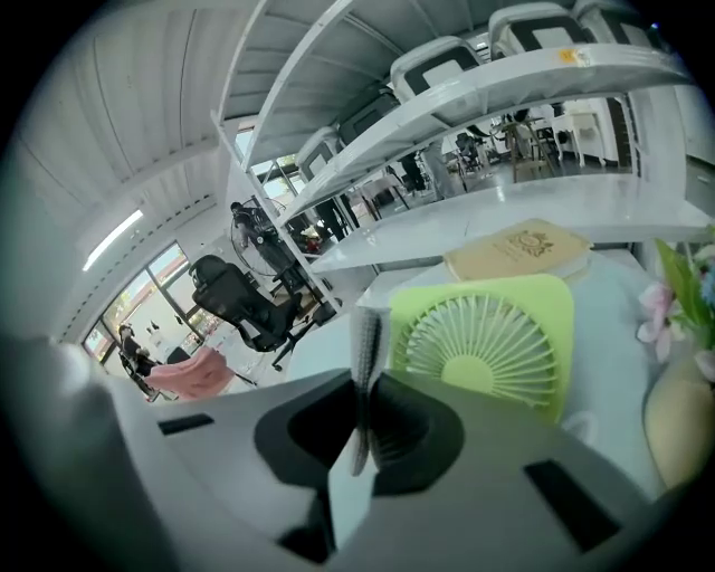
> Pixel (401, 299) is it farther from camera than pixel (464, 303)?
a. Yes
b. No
a
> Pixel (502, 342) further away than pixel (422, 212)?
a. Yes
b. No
b
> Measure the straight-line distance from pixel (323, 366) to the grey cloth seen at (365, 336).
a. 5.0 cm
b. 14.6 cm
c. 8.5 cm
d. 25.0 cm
d
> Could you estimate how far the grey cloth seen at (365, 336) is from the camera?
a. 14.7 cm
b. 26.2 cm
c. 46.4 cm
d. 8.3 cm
d
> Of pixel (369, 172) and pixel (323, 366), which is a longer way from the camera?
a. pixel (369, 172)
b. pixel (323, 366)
a
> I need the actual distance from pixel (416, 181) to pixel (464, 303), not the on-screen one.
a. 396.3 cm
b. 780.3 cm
a
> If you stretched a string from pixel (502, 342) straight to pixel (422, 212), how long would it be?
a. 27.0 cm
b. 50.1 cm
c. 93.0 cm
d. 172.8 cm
c
